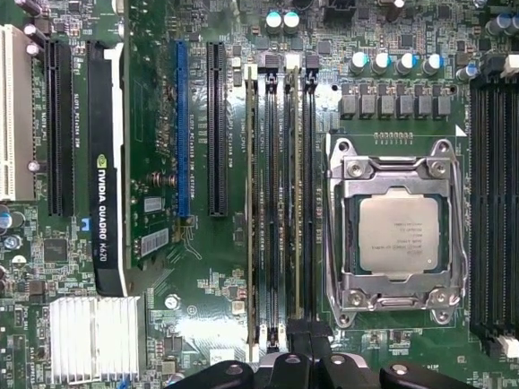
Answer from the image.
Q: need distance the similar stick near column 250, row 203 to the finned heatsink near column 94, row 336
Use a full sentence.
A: The Euclidean distance from the similar stick to the finned heatsink measures 105 millimeters.
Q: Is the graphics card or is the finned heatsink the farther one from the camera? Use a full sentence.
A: Of the graphics card and the finned heatsink, the one farther from the camera is the finned heatsink.
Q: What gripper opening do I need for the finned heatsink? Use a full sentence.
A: To grasp the finned heatsink, the gripper must open about 45 millimeters.
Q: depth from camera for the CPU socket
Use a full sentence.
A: The distance between the camera and the CPU socket comes out to 189 millimeters.
